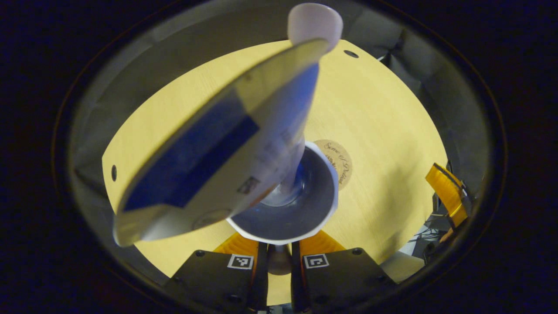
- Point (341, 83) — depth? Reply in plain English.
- The photo places point (341, 83) at a depth of 26.4 centimetres.
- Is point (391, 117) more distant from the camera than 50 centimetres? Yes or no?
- no
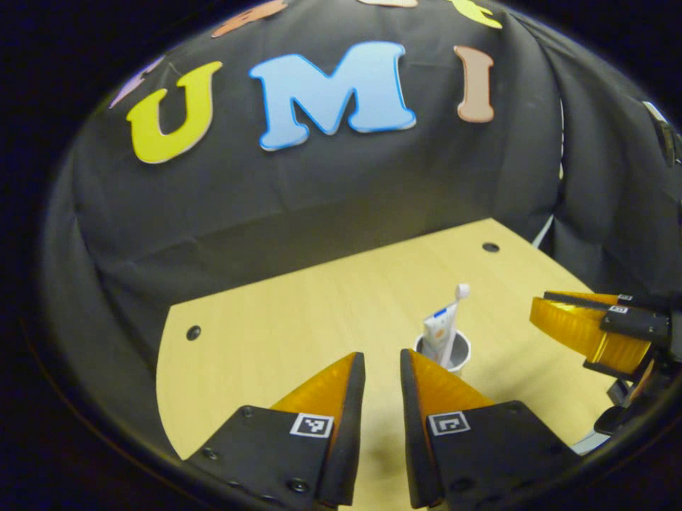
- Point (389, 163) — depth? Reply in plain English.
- The photo places point (389, 163) at a depth of 51.0 centimetres.
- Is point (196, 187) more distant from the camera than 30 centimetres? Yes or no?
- yes
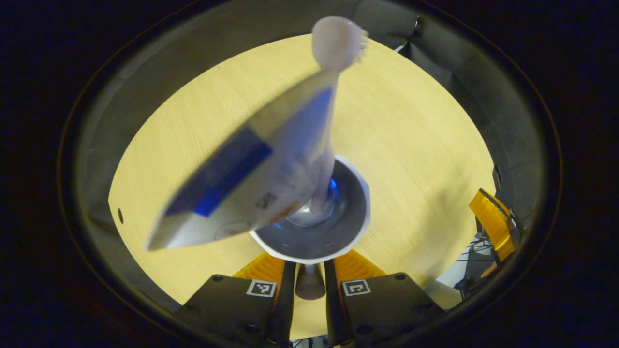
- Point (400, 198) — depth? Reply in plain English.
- The photo places point (400, 198) at a depth of 16.9 centimetres.
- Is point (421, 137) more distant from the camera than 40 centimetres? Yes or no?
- no
